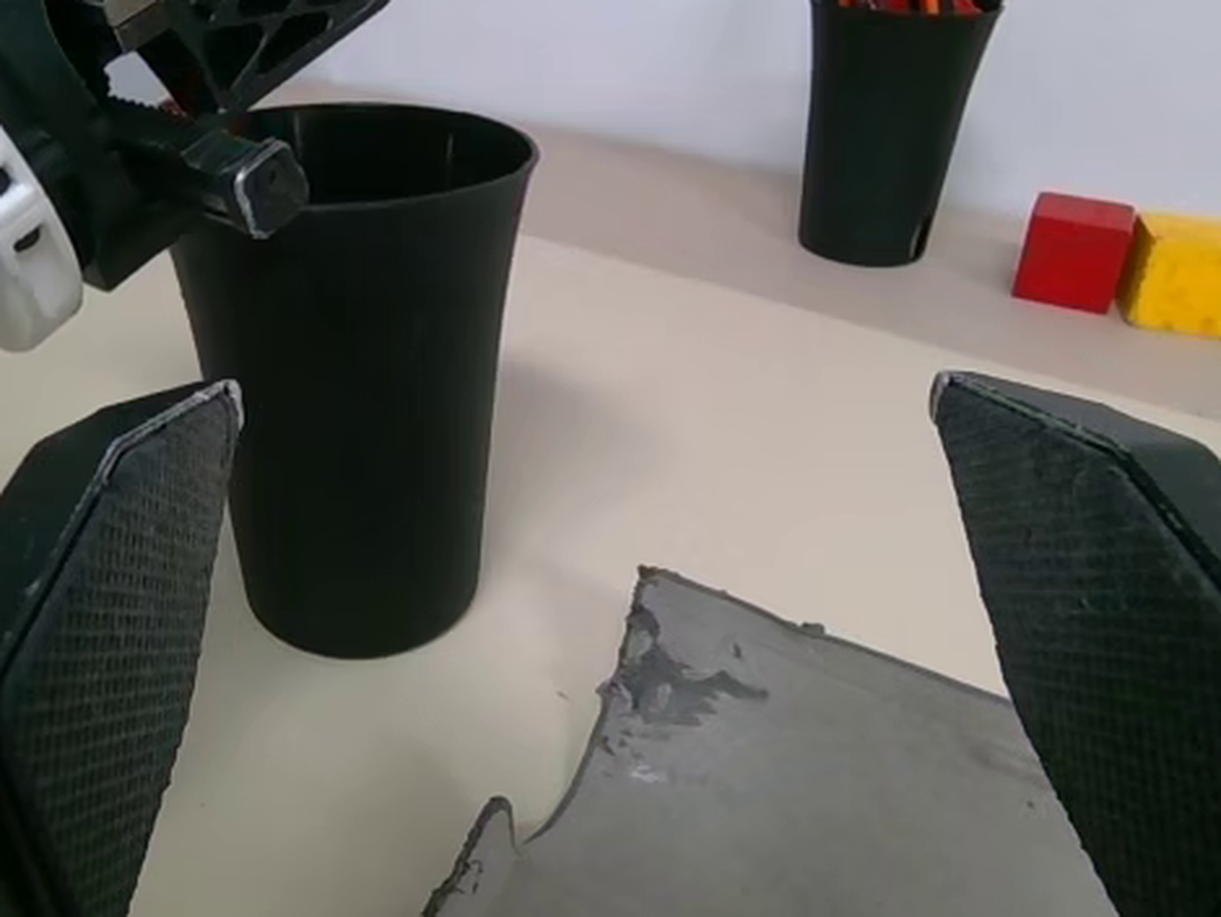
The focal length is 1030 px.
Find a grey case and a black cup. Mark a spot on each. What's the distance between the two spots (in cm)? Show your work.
Grey case: pixel (830, 827), depth ≈ 19.6 cm
Black cup: pixel (349, 398), depth ≈ 20.5 cm
Gap across the image ≈ 12.4 cm
Depth gap = 20.5 - 19.6 = 0.9 cm
Straight-line distance = √(gap across the image² + depth gap²) = √(12.4² + 0.9²) = 12.4 cm
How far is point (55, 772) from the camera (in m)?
0.062
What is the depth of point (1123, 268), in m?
0.449
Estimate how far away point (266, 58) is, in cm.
16.2
